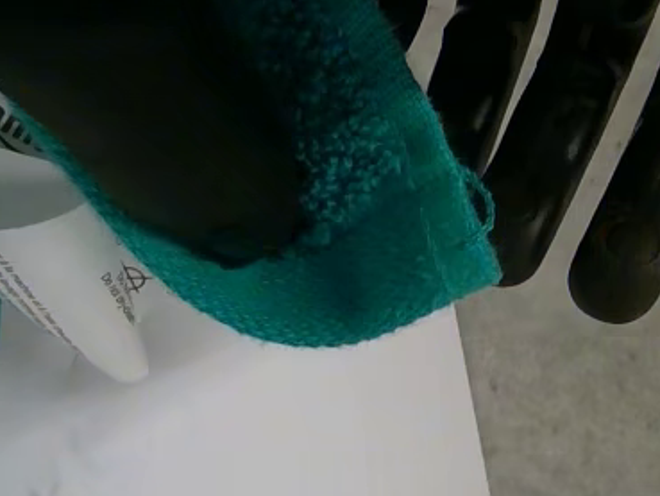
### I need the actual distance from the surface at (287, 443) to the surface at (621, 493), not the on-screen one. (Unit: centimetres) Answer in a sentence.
The distance is about 33.1 centimeters.

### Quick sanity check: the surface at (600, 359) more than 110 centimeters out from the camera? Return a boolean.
false

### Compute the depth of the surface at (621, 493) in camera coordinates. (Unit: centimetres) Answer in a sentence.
The camera is 49.5 centimeters from the surface at (621, 493).

